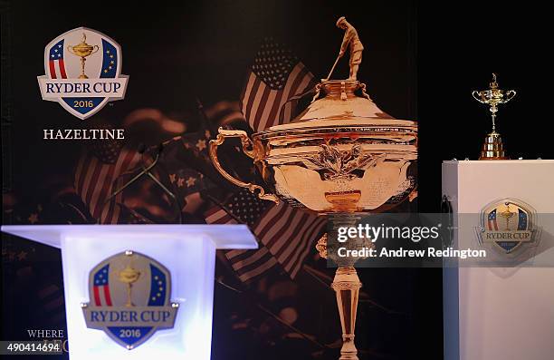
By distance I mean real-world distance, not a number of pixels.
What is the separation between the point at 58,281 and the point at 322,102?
5.44 ft

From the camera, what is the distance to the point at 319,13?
26.6 ft

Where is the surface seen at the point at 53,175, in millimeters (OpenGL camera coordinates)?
(-1149, 23, -8250)

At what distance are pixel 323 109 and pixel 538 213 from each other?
1.25 metres

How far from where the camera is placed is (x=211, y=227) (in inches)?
229

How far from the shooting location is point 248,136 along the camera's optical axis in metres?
8.18

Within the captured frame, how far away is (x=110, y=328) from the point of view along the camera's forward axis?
581 centimetres

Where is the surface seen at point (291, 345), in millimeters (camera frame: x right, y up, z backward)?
(73, -851, -8281)

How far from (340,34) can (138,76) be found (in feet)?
3.45

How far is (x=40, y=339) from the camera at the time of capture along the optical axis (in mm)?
8344

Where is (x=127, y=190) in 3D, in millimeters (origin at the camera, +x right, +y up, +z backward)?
(-768, -56, -8219)

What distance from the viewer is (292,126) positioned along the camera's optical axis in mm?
8141

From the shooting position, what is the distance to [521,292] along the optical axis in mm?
7562

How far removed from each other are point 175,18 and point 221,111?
20.8 inches

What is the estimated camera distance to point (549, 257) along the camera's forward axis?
24.8 feet

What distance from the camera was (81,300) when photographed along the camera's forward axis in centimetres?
581

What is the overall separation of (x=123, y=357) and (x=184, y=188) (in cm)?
246

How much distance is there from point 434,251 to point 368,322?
0.50 meters
